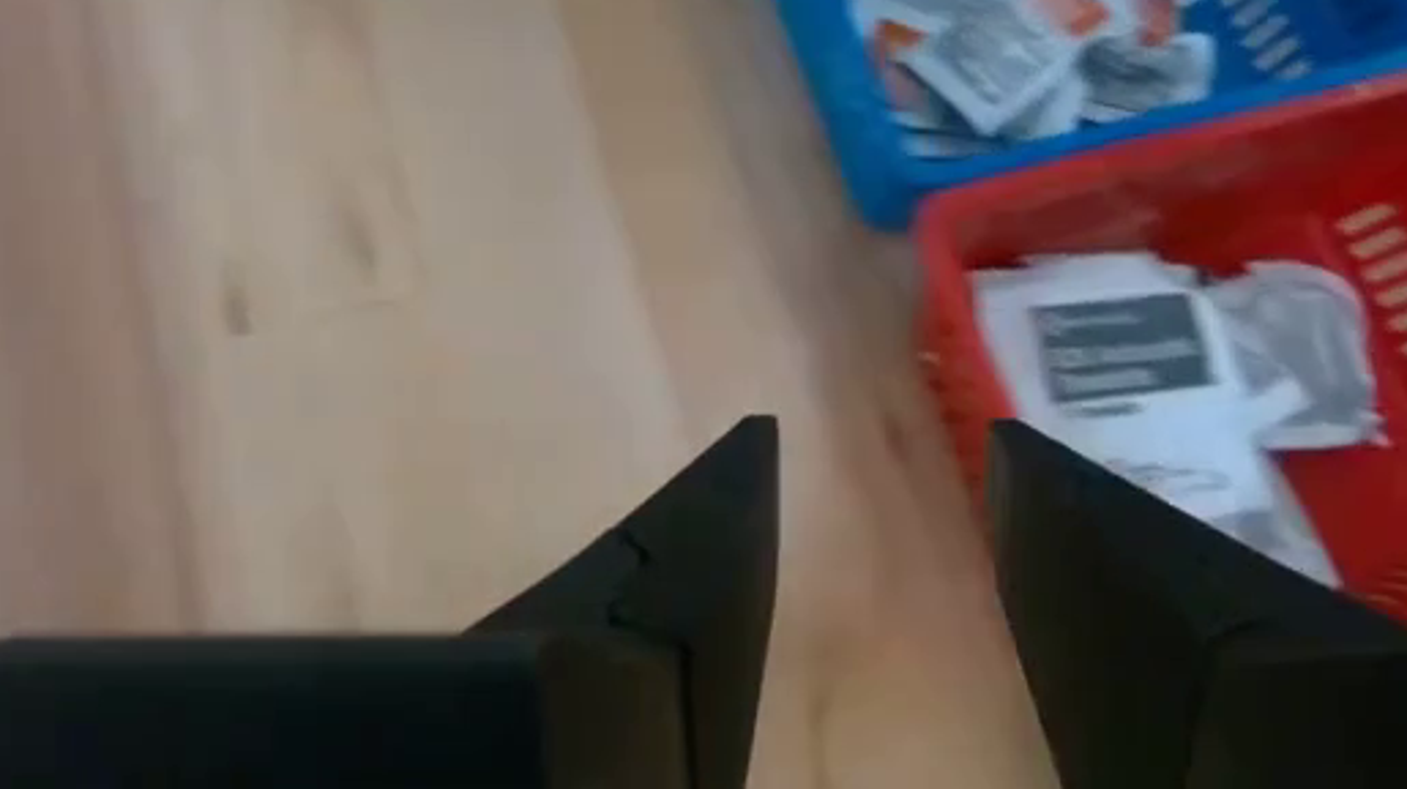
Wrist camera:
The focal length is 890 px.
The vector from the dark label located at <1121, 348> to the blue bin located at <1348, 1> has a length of 12.2 centimetres.
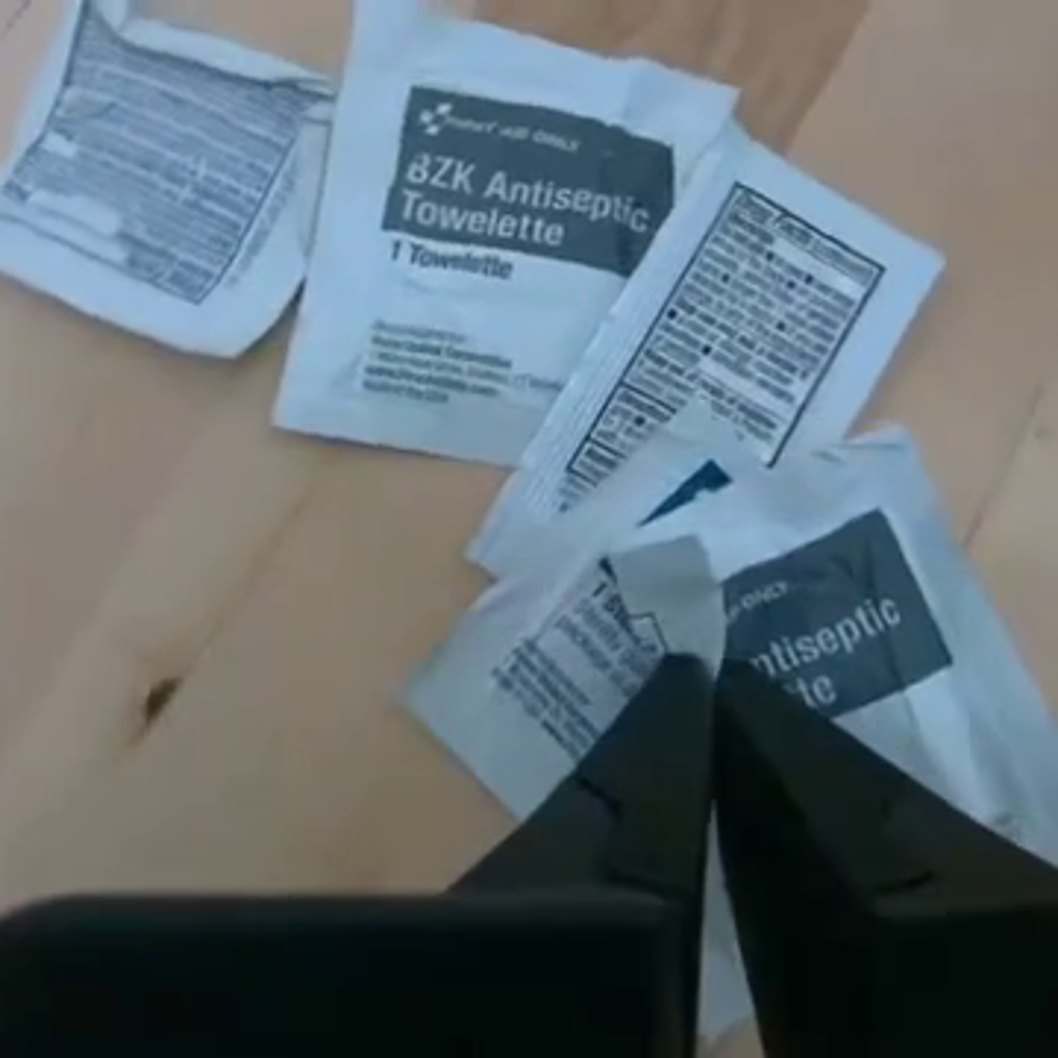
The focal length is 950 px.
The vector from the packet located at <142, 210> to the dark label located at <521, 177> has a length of 4.8 centimetres.
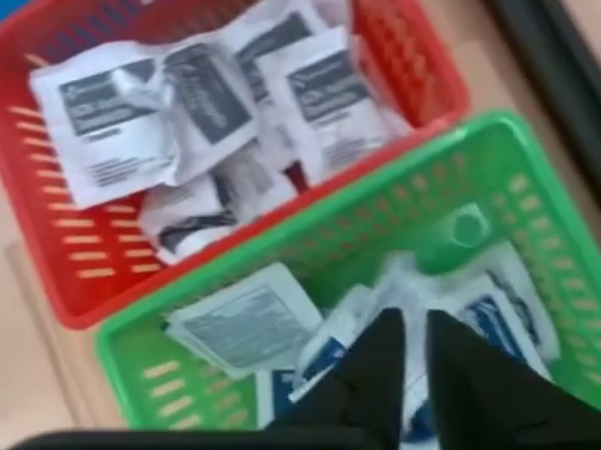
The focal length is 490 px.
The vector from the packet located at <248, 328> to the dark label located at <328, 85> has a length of 9.8 centimetres.
